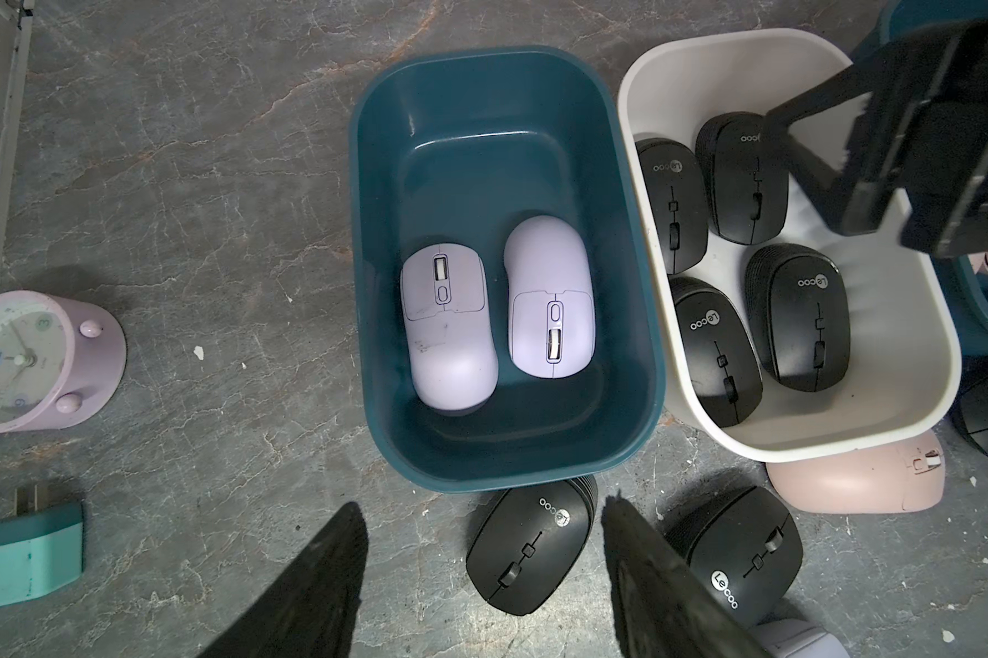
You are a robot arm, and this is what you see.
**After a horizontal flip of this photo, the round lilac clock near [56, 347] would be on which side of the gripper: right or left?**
right

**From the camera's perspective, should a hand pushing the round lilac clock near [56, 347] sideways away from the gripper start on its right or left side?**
right

